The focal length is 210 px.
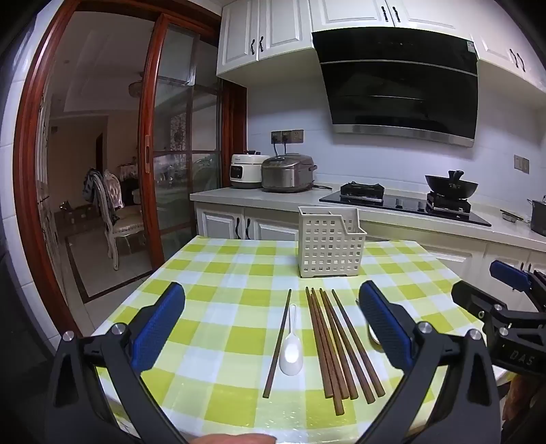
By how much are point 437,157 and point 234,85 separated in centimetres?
160.3

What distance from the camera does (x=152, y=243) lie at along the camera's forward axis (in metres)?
1.141

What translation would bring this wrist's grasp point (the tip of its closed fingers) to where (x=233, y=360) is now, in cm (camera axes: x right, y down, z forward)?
(-5.4, 15.3, 11.4)

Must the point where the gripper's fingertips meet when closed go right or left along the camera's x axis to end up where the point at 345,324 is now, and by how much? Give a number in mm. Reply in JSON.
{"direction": "right", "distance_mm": 123}

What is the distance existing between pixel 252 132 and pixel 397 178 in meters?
1.139

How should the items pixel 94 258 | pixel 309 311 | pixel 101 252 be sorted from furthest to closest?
pixel 101 252, pixel 94 258, pixel 309 311

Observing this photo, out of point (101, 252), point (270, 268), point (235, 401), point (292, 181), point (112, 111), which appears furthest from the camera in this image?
point (112, 111)

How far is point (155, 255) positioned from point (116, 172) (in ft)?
12.800

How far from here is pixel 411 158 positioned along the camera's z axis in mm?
1041

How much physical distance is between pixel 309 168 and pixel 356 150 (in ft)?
1.157

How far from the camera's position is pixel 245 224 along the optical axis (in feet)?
3.489

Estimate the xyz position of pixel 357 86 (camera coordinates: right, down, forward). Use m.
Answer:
(0.460, -0.752, 0.898)

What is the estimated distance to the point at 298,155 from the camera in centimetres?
119.2

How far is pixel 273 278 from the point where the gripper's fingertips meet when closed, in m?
0.350

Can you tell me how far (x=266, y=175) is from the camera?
115.4 cm

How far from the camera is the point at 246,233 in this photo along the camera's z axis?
1075mm

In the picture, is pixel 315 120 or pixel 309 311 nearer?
pixel 309 311

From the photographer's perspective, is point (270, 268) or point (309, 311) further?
point (270, 268)

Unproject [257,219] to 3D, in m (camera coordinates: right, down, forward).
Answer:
(-0.072, -0.029, 1.016)

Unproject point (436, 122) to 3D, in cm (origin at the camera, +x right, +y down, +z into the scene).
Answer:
(90.4, -56.6, 79.0)

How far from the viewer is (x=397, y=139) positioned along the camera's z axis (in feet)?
3.464

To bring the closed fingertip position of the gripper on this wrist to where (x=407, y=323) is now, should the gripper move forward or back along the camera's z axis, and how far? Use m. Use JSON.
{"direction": "back", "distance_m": 0.060}

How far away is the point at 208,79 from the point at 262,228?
125.5 cm

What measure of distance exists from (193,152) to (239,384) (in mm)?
1459

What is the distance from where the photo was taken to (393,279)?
1.417 ft

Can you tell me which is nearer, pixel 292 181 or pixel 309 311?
pixel 309 311

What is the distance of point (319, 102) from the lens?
1243 millimetres
